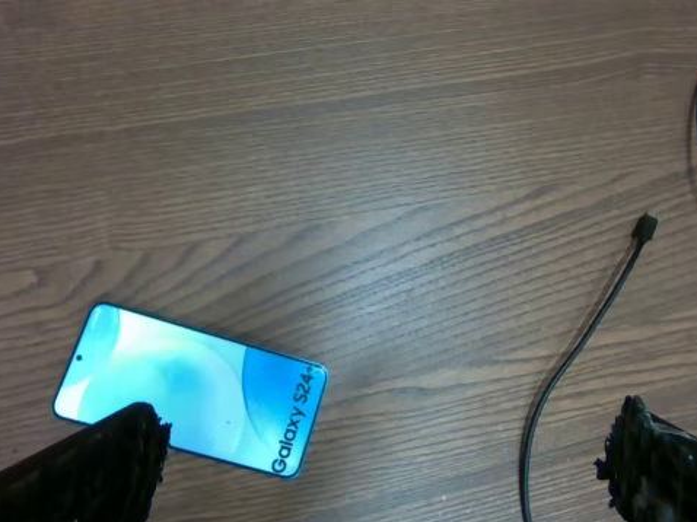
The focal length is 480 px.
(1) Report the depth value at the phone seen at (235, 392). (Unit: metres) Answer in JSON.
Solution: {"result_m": 0.305}
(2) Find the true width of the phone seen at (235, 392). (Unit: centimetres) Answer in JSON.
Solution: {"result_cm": 7.2}
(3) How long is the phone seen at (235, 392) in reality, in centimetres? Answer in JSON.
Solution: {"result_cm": 15.7}
